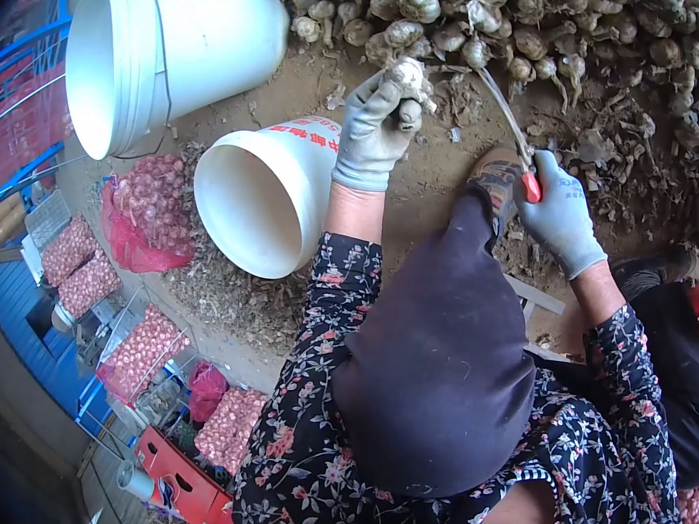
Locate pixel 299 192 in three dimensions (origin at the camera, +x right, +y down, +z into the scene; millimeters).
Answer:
(-70, -94, 400)

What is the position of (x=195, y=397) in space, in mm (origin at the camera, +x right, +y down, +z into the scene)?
(-1350, 1118, 2121)

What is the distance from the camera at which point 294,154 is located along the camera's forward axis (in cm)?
40.8

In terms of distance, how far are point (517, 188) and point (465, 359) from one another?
23.7 cm

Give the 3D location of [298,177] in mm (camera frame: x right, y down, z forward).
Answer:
(-72, -115, 397)

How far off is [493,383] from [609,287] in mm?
223

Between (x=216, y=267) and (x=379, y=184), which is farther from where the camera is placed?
(x=216, y=267)

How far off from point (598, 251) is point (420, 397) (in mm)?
269

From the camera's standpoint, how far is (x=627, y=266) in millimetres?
396

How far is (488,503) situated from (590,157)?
49.8 centimetres

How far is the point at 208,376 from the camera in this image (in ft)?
6.629

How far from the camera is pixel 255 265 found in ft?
1.793

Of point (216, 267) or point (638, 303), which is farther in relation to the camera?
point (216, 267)

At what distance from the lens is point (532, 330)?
0.621 m

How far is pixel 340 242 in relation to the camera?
0.339m

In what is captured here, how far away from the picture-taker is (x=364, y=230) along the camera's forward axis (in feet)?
1.124

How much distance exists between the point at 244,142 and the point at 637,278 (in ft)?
2.312

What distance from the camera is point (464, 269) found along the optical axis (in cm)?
21.2

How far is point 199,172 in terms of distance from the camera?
0.451 m

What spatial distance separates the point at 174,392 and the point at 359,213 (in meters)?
4.572
